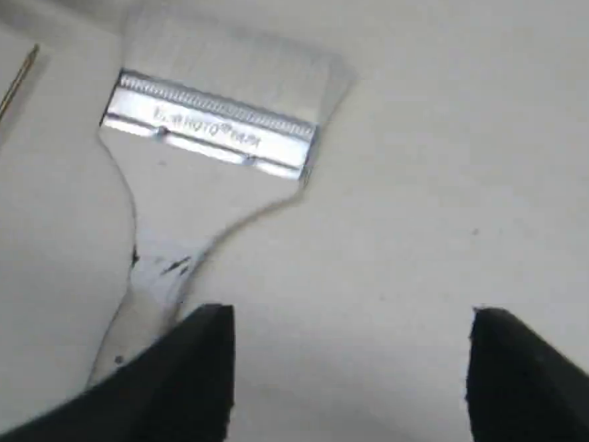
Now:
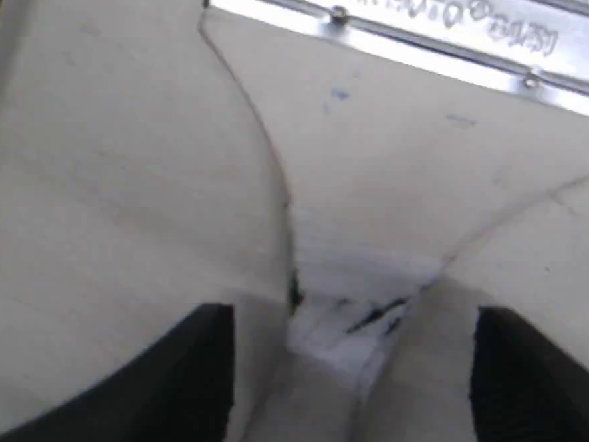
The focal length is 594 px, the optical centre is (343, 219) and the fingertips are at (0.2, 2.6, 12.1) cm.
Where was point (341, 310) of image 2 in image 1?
[158, 264]
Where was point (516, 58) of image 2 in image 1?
[242, 149]
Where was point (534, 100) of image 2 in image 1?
[251, 167]
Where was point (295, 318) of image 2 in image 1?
[134, 269]
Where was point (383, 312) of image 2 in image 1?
[179, 263]
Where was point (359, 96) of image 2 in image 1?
[171, 165]
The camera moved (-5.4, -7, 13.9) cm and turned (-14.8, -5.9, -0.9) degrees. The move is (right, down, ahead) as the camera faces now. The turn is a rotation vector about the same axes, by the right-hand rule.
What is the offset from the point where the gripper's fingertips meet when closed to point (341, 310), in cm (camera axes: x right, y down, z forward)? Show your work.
In image 1: (158, 264)
Lens distortion: small
With the camera's turn undone = (158, 264) rotated by (14.8, 5.9, 0.9) degrees = (222, 108)
Parallax in y = 108 - 310 = -202 px
Pixels from centre = 108 - 219 = -111 px
Depth = (focal length · move down - pixels from centre · move ahead) / parallax = (594 · (-7) - (-111) · 13.9) / (-202) = (-4158 - (-1542.9)) / (-202) = -2615.1 / (-202) = 12.9 cm
Right of the camera = (x - centre x) · depth / focal length = (341 - 343) · 12.9 / 594 = 0.0 cm
Down from the camera = (y - centre y) · depth / focal length = (310 - 219) · 12.9 / 594 = 2.0 cm
From the fingertips = (right, down, depth) - fingertips = (0.0, 2.0, 12.9) - (0.2, 2.6, 12.1) = (-0.2, -0.6, 0.8) cm
Between the fingers? maybe
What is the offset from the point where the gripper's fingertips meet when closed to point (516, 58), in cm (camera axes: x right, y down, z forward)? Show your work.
In image 1: (242, 149)
Lens distortion: small
With the camera's turn undone = (242, 149) rotated by (14.8, 5.9, 0.9) degrees = (302, -15)
Parallax in x = 302 - 516 = -214 px
Pixels from centre = 302 - 343 = -41 px
Depth = (focal length · move right - pixels from centre · move ahead) / parallax = (594 · (-5.4) - (-41) · 13.9) / (-214) = (-3207.6 - (-569.9)) / (-214) = -2637.7 / (-214) = 12.3 cm
Right of the camera = (x - centre x) · depth / focal length = (516 - 343) · 12.3 / 594 = 3.6 cm
Down from the camera = (y - centre y) · depth / focal length = (58 - 219) · 12.3 / 594 = -3.3 cm
From the fingertips = (right, down, depth) - fingertips = (3.6, -3.3, 12.3) - (0.2, 2.6, 12.1) = (3.4, -5.9, 0.2) cm
Between the fingers? no
